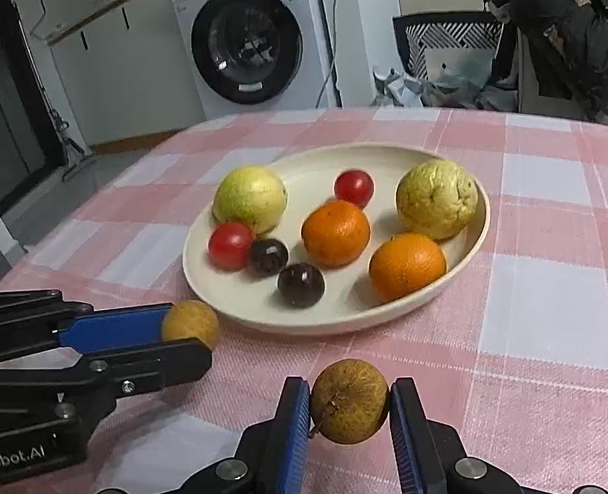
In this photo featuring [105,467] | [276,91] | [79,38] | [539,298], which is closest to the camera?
[105,467]

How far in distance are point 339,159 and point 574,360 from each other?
24.0 centimetres

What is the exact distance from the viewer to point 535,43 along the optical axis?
0.798 m

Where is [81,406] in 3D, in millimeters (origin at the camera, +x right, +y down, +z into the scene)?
(-76, 50, 114)

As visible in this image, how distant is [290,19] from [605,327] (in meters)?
1.430

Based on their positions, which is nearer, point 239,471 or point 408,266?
point 239,471

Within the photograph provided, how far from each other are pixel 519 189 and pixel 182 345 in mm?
262

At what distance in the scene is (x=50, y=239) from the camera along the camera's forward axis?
42.2cm

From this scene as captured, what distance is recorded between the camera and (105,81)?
202.8cm

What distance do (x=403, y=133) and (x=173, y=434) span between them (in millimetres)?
352

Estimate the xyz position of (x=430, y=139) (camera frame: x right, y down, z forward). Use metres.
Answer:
(0.122, -0.109, 0.384)

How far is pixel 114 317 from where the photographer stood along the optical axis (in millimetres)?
177

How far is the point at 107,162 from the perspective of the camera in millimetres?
2330

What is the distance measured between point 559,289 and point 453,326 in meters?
0.069

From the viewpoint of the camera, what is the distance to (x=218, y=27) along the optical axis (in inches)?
57.32

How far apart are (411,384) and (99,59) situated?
8.078 feet

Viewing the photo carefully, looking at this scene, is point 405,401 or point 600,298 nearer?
point 405,401

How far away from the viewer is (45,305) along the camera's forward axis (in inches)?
6.72

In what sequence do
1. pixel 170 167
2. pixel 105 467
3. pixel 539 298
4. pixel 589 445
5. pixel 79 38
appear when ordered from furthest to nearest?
pixel 79 38
pixel 170 167
pixel 539 298
pixel 105 467
pixel 589 445

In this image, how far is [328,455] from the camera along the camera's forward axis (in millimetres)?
156

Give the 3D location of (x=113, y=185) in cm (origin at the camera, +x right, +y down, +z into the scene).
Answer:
(-25.2, -8.6, 49.5)

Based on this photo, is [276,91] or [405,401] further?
[276,91]

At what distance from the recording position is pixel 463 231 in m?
0.239
